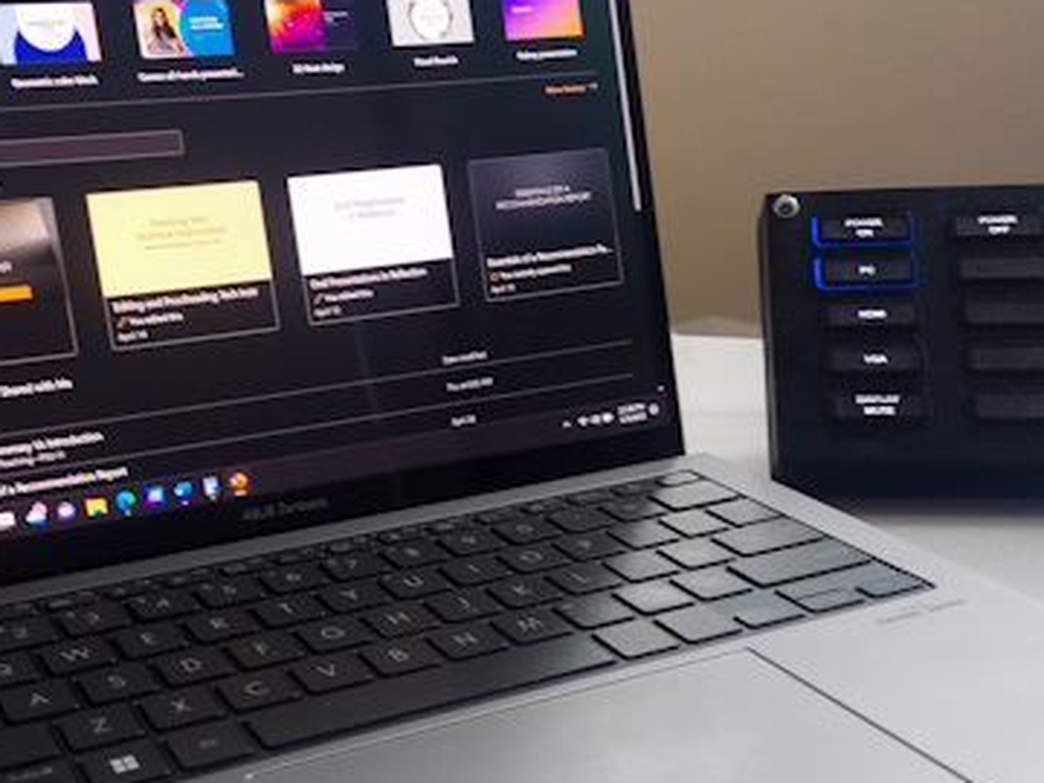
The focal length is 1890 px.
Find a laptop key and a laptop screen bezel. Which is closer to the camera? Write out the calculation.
Laptop key: at (424, 691), depth ~ 44.8 cm
Laptop screen bezel: at (143, 532), depth ~ 52.6 cm
Depths: 44.8 < 52.6
Closer to the camera: laptop key
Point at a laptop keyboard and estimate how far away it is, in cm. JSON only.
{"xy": [326, 639], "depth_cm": 47.2}
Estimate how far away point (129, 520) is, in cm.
52.5
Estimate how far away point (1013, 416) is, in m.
0.599
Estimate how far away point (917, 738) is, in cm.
42.8
